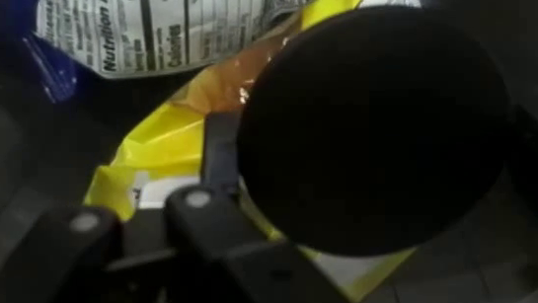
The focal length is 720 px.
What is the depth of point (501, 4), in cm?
27.8
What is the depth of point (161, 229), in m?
0.121
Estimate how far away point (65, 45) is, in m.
0.227
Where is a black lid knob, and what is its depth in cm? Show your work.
Location: (376, 121)
Edges: (260, 208), (486, 55)
Size in pixels = sqrt((486 - 260)^2 + (208 - 55)^2) = 273 px
True size: about 5.7 cm
Distance from the camera = focal length * true size / size in pixels = 720 * 5.7 / 273 = 15.0 cm
